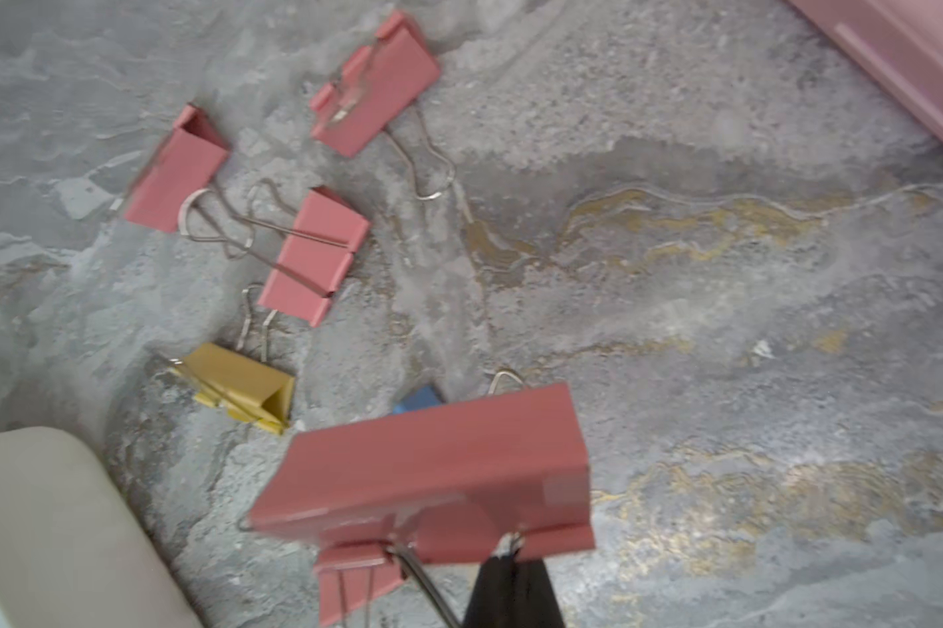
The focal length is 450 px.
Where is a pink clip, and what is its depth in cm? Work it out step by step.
Position in the image: (189, 155)
Edge pixels: (143, 225), (210, 123)
Span in the image = √((210 − 143)² + (225 − 123)²) = 122 px
True span ≈ 5.3 cm
Distance from the camera = focal length × true span / span in the image = 450 × 5.3 / 122 = 19.5 cm
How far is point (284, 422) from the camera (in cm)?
20.8
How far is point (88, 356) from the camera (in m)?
0.242
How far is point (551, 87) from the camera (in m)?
0.165
